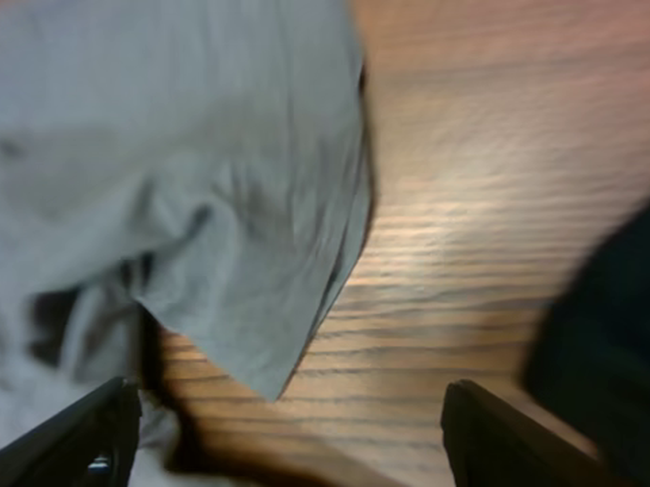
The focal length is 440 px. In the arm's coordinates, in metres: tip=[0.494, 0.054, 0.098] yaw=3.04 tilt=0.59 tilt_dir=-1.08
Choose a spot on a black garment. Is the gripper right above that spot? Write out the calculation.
Black garment: pixel (626, 371)
Spot straight below the gripper: (374, 333)
Error right in the picture ≈ 0.088 m
Error up in the picture ≈ -0.005 m
Picture right, in the arm's axes = (cos(yaw), sin(yaw)) = (cos(3.04), sin(3.04)) = (-0.995, 0.101)
Picture up, in the arm's axes = (-sin(yaw), cos(yaw)) = (-0.101, -0.995)
Move = error right * picture right + error up * picture up = 0.088 * (-0.995, 0.101) + (-0.005) * (-0.101, -0.995) = (-0.087, 0.014) m
Target = tip + move = (0.494, 0.054) + (-0.087, 0.014) = (0.407, 0.068) m
Length of the move = sqrt((-0.087)^2 + 0.014^2) = 0.088 m
Lined up (within 0.02 m)? 0.088 >= 0.02, so no
